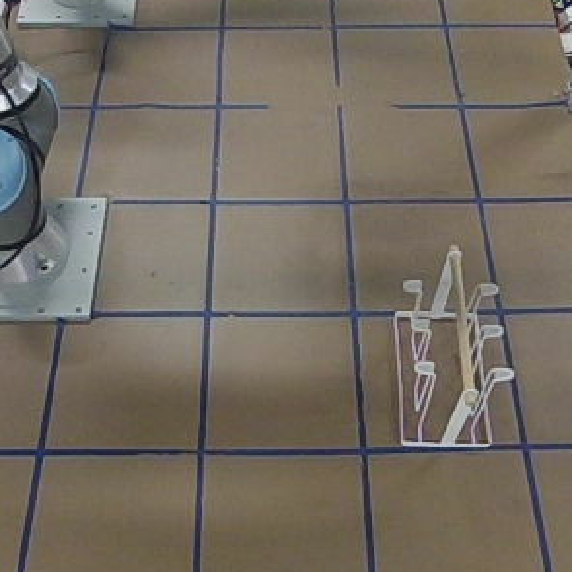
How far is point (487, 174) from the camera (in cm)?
132.9
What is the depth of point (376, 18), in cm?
156.0
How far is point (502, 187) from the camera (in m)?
1.308
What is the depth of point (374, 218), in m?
1.278
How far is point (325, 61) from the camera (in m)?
1.493
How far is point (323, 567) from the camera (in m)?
0.982
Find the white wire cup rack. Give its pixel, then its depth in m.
(446, 380), 1.115 m
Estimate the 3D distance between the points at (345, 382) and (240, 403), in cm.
16.6
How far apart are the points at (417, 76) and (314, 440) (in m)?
0.827
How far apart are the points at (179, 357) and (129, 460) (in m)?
0.184
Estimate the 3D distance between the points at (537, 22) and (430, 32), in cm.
23.8
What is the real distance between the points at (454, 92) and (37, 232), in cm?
86.0
